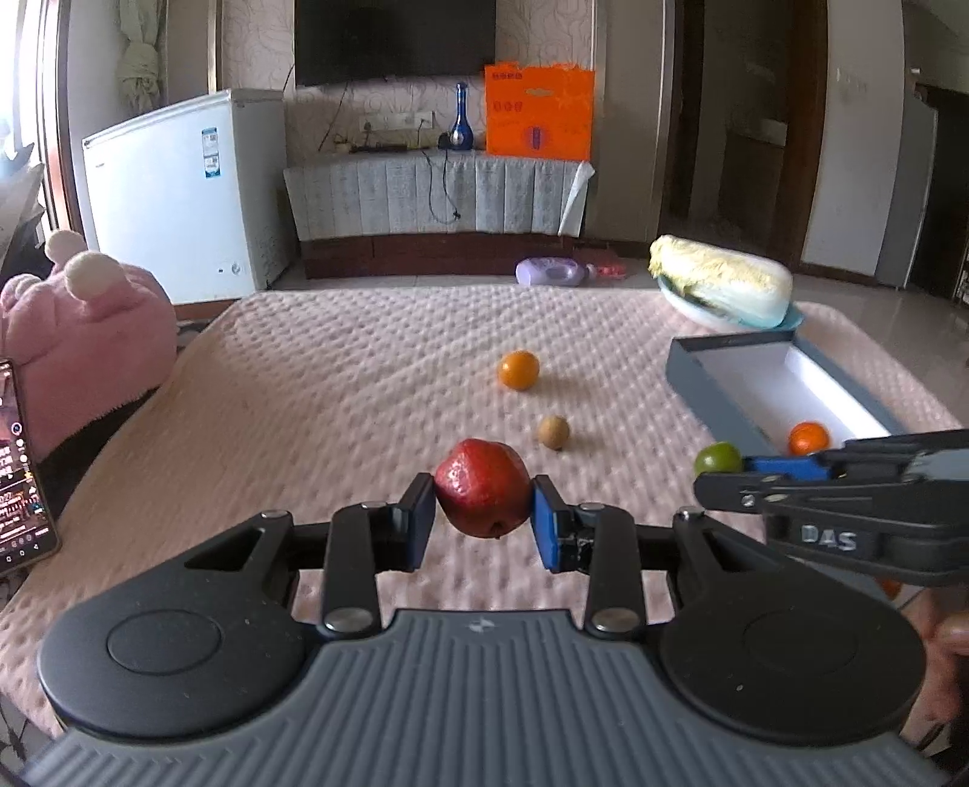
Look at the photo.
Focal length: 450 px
1. When painting this scene from back to front, would the red apple be painted before the orange at column 519, row 367?
no
2. With fake shallow focus locked on the nearest part of the scene, which of the small brown fruit at column 553, row 430 or the red apple would look crisper?
the red apple
